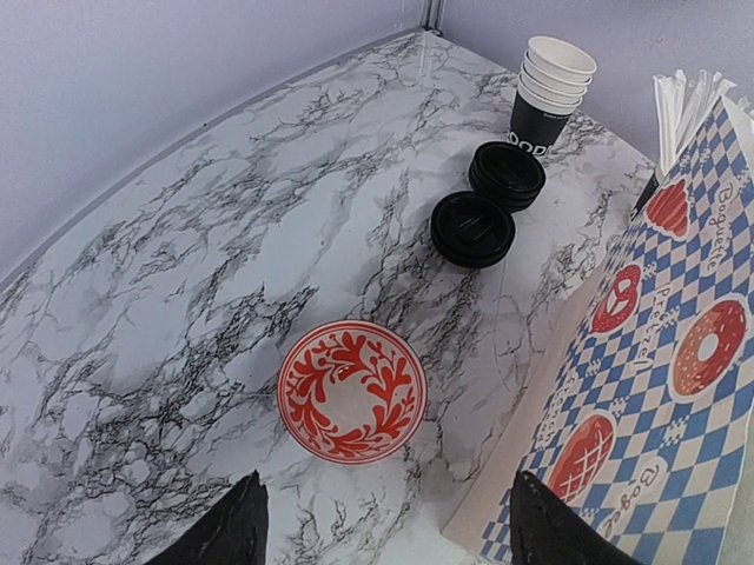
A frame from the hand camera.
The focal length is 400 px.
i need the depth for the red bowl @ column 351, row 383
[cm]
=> 34.0 cm
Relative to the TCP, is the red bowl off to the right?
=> No
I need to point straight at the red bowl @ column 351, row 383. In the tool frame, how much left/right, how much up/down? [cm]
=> Left: 3.0 cm, then down: 12.8 cm
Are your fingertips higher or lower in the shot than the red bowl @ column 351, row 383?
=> Lower
